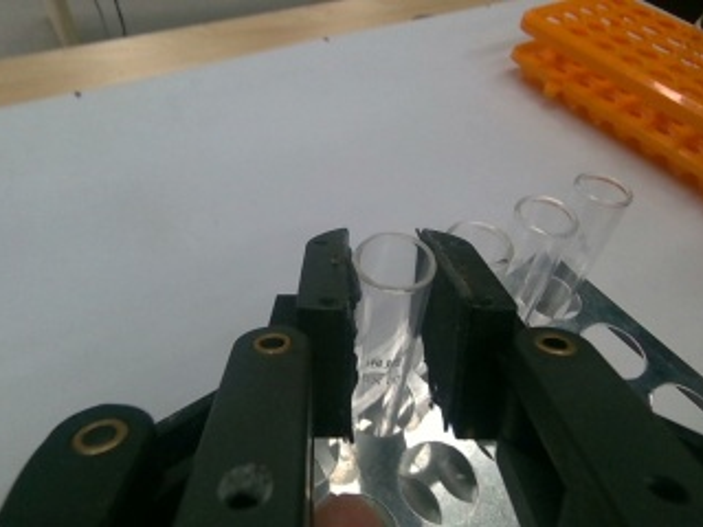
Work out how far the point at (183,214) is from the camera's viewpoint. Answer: About 25.4 cm.
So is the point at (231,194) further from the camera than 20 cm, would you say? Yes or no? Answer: Yes.
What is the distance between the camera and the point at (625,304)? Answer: About 25.5 cm.
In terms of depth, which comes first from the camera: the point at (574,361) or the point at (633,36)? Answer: The point at (574,361).
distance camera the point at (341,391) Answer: About 8.3 cm.
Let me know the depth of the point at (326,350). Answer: About 8.0 cm.
